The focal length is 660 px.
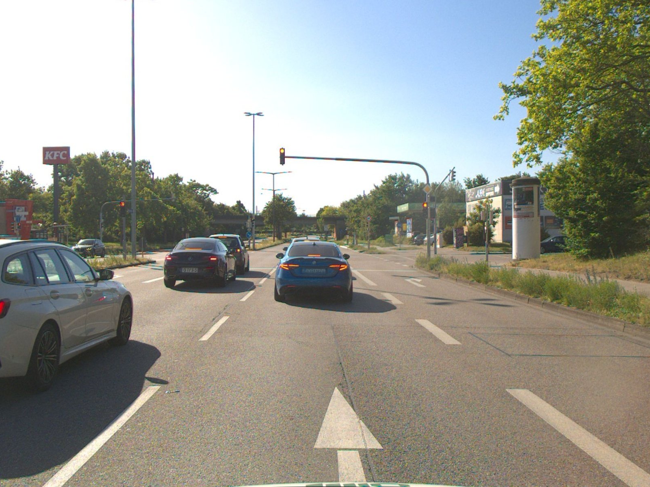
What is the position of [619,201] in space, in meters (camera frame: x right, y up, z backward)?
(10.80, 1.46, -24.10)

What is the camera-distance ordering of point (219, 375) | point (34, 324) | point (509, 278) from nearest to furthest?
point (34, 324), point (219, 375), point (509, 278)

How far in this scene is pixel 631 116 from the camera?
26.6 metres

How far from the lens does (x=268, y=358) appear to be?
27.4ft

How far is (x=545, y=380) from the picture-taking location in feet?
24.2

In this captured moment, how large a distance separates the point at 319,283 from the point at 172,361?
7.36 metres

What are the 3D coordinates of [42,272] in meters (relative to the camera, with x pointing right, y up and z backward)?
(-3.04, -0.29, -7.04)

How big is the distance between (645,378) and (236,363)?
4.75m

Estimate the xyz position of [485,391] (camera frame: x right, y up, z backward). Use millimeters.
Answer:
(1665, -1463, -6823)

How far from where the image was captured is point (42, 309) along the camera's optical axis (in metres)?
6.36

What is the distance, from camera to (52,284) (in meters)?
7.06

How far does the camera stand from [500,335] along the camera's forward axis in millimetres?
10751

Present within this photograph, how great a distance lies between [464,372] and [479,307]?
763 centimetres

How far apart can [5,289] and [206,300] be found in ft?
33.3

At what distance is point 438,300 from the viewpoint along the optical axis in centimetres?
1673

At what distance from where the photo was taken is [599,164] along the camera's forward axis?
2501 cm

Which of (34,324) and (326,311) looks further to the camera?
(326,311)

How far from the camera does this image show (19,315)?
5.92 metres

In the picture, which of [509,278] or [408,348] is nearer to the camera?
[408,348]

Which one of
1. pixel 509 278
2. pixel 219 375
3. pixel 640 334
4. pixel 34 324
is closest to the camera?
pixel 34 324

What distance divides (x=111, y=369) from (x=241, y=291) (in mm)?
11027

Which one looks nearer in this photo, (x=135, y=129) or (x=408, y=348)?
(x=408, y=348)

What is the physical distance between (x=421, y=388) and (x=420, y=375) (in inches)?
28.2
